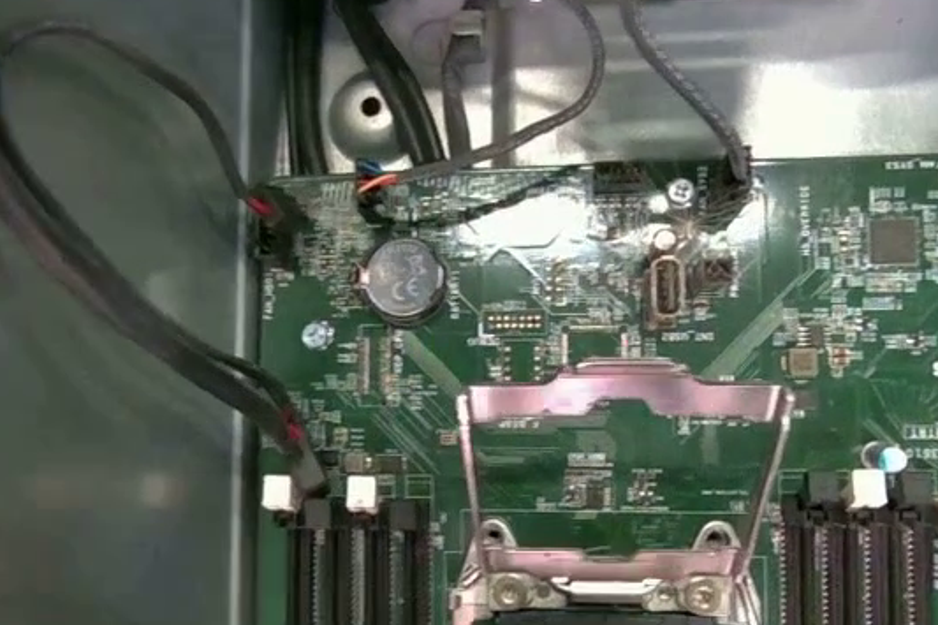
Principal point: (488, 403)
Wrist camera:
In the camera's frame, with x right, y down, z forward, what is the (x, y, z) position of the coin battery in millimeters?
-21, -31, 178
